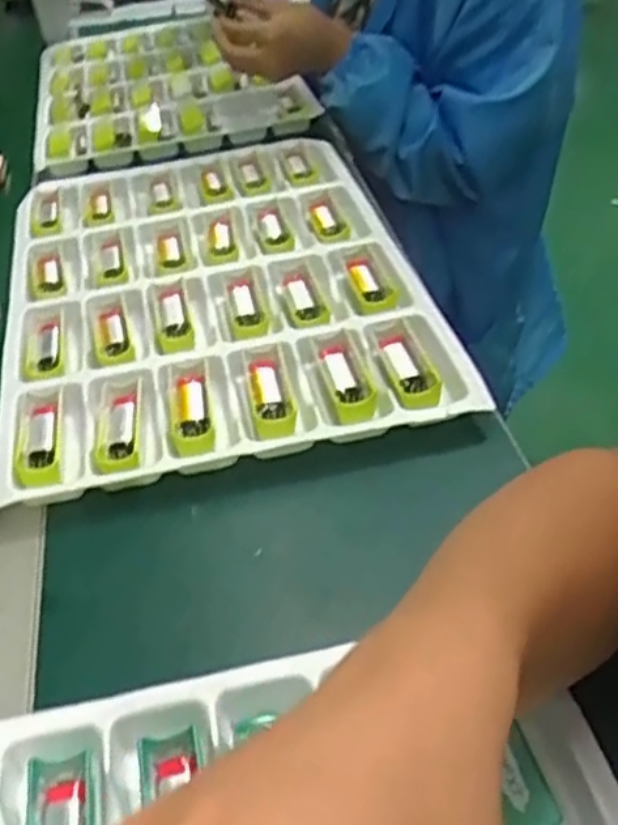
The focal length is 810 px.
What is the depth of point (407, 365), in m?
0.544
